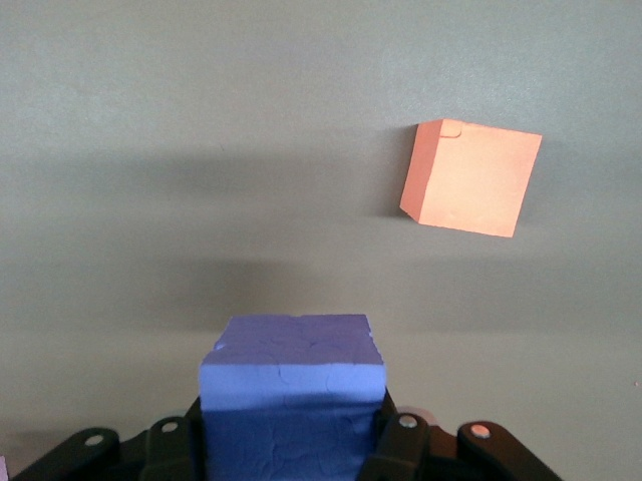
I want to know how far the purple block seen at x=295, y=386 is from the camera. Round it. about 12cm
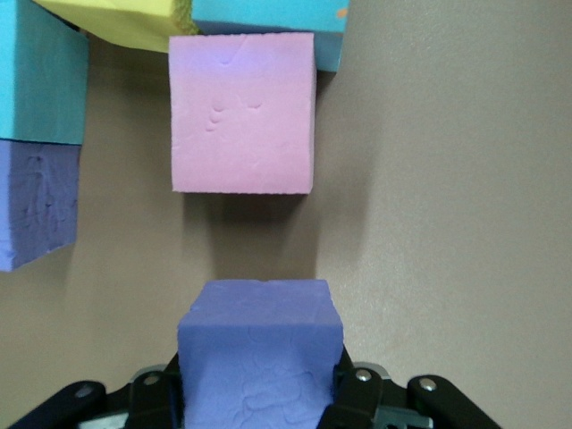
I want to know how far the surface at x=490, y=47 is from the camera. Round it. about 18cm
